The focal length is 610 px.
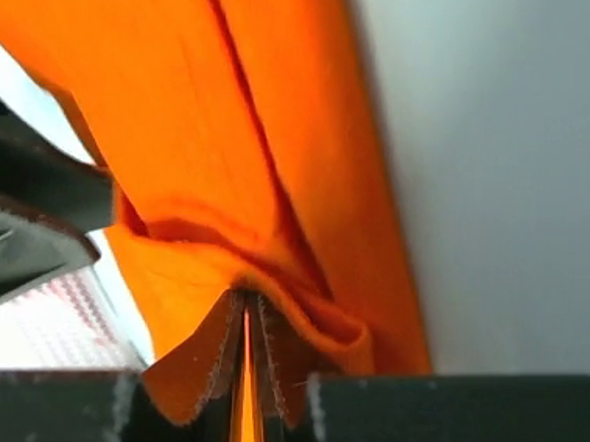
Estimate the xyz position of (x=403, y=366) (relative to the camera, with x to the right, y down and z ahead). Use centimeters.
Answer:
(2.8, 3.8, 15.7)

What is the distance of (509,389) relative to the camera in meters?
0.037

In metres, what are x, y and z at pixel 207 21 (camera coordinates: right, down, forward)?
(-0.022, -0.049, 0.142)

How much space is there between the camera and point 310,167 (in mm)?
137

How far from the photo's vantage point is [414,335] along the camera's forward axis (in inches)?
6.08

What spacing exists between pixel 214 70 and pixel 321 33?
39mm

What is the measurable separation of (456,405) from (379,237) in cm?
10.8

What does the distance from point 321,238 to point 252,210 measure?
0.082 ft

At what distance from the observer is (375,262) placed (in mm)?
144

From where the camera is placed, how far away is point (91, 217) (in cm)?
25.5

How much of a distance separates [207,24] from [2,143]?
15.7cm

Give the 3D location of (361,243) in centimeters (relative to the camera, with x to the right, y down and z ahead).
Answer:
(1.5, 0.6, 14.2)

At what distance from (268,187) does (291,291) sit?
1.11 inches

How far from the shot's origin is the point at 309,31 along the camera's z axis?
12.1cm

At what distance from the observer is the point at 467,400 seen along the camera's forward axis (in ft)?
0.118

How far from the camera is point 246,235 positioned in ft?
0.545

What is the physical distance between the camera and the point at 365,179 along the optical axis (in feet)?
0.451
